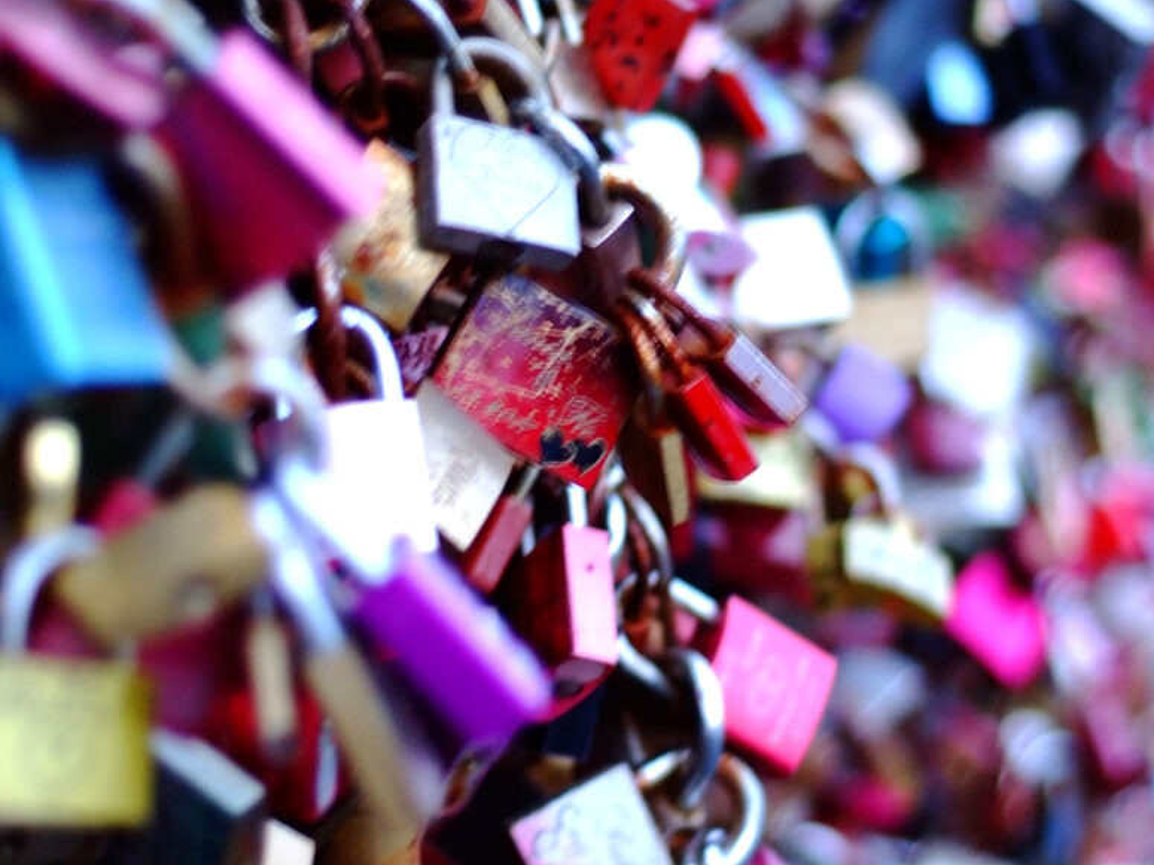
1. Taking 20 cm as the threshold, is the lock with worn paint located at [241, 134] beyond it from the camera? True or false?
True.
2. does the padlock located at [340, 673] sit closer to the lens than the silver padlock located at [495, 179] does
True or false?
True.
3. Please compute the straight-line distance between the silver padlock located at [495, 179] and the padlock located at [340, 673]. No need to be exact.
Roughly 14 cm.
